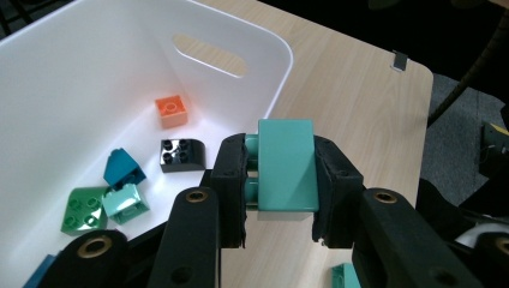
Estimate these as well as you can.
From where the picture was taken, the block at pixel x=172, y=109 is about 30.9 centimetres away.
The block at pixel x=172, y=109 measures 3.1 centimetres across.
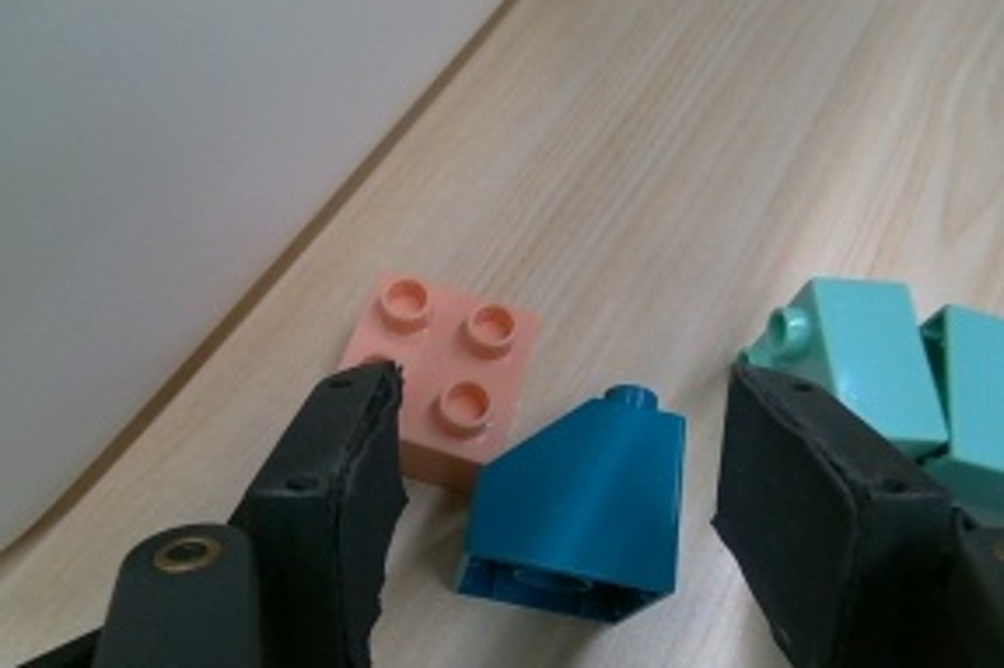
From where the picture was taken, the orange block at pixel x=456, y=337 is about 13.8 centimetres away.
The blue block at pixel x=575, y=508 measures 2.9 centimetres across.
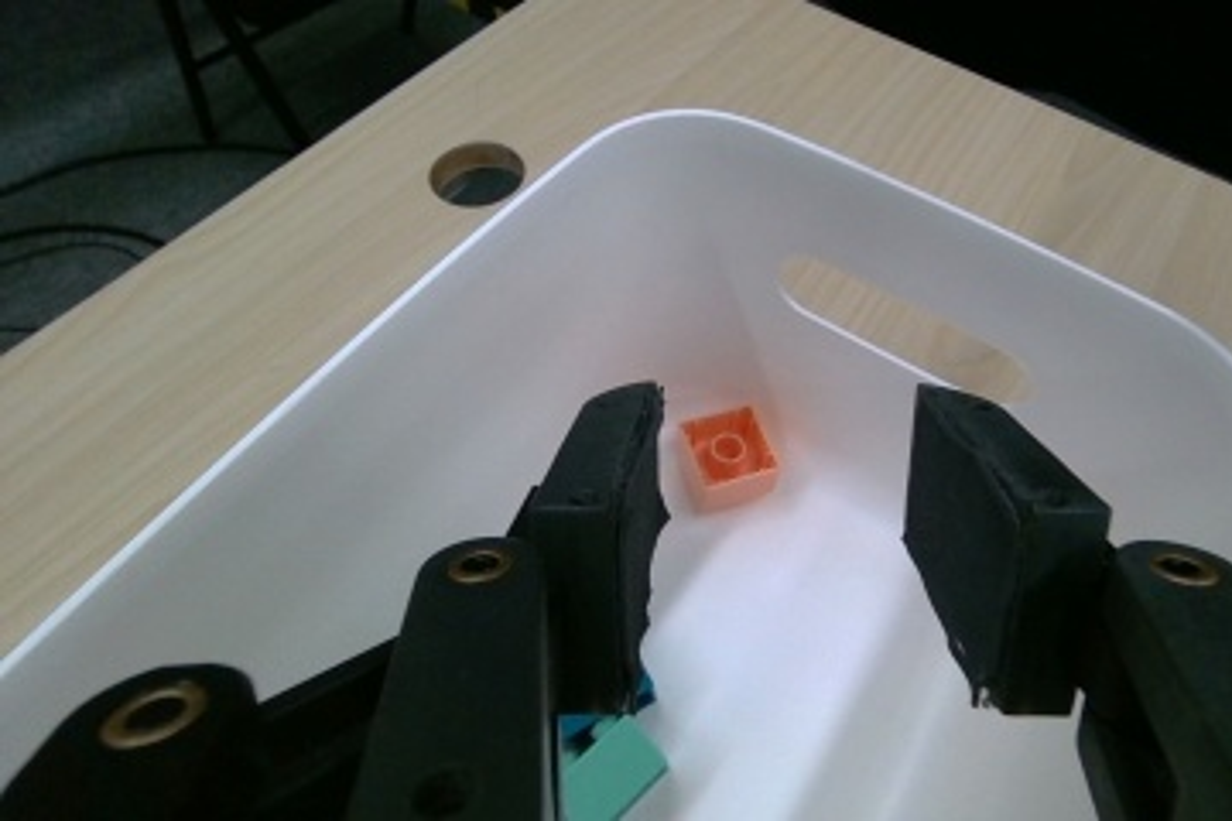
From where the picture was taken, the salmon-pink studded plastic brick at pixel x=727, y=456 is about 29.1 centimetres away.
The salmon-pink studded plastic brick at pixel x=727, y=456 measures 3.3 centimetres across.
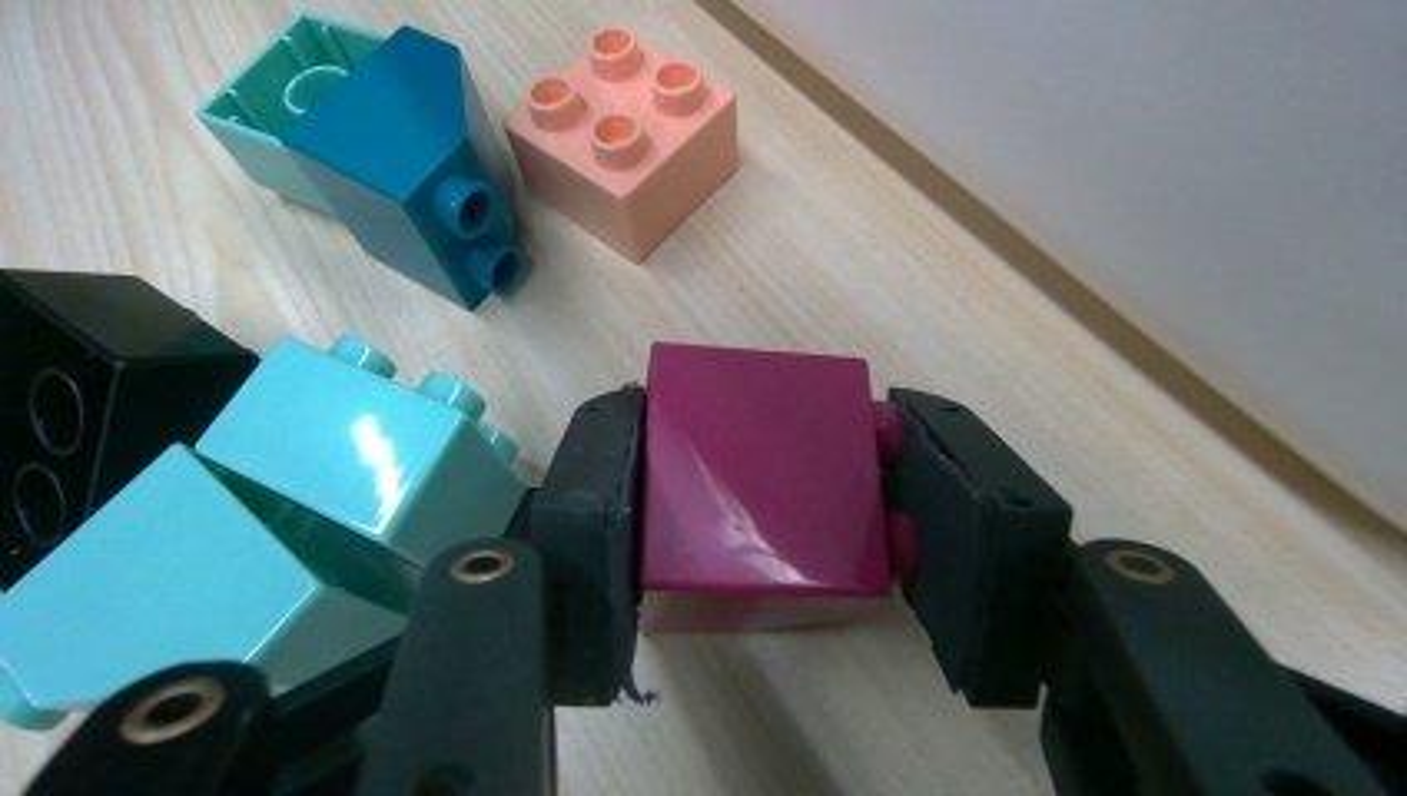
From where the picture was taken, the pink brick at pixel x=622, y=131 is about 12.7 centimetres away.
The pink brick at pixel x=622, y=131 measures 3.7 centimetres across.
